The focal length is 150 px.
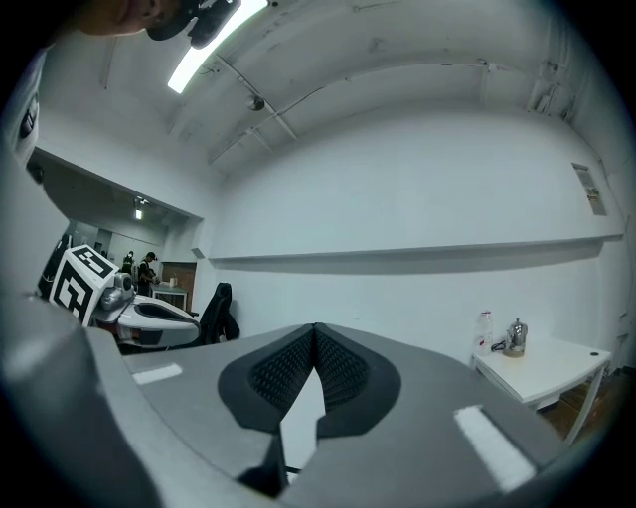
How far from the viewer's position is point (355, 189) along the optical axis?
1.18m

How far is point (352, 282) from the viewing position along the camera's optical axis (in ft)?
3.84

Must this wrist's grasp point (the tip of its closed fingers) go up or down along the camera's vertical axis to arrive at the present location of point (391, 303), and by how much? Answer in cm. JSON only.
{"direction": "down", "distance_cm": 32.2}

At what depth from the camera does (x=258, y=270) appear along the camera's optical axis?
171.9cm

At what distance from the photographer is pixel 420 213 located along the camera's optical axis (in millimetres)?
890

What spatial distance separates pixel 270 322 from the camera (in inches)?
57.73

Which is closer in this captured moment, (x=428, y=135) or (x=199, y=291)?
(x=428, y=135)

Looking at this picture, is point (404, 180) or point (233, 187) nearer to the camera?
point (404, 180)

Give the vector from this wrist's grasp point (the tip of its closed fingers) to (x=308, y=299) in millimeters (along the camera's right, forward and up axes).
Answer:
(-63, 1215, -379)

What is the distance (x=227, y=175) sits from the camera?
2.59 m

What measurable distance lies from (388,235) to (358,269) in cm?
35.8

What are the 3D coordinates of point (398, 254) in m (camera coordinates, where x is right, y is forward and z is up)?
(0.621, 1.043, -0.022)

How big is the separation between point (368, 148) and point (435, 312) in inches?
58.25

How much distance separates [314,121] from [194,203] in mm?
2286

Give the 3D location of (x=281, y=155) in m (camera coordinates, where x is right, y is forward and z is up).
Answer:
(-0.477, 1.837, 1.335)

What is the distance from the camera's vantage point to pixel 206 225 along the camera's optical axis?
2.25 meters

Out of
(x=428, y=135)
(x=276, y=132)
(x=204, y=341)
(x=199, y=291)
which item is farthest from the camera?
(x=199, y=291)

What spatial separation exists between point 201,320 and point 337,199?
75.64 inches

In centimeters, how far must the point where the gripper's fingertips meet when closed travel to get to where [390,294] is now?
108.7

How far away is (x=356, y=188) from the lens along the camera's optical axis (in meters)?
1.18

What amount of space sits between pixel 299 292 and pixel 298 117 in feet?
6.89

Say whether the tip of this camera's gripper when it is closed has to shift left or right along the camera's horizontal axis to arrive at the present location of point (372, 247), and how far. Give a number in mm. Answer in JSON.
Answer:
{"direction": "right", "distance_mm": 396}

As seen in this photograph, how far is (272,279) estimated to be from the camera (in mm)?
1582

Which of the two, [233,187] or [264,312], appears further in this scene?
[233,187]

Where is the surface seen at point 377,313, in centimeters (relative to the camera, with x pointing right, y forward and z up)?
(45.1, 102.2, -45.7)

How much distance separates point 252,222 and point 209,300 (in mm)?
1527

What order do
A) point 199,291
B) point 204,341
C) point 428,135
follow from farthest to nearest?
point 199,291, point 204,341, point 428,135
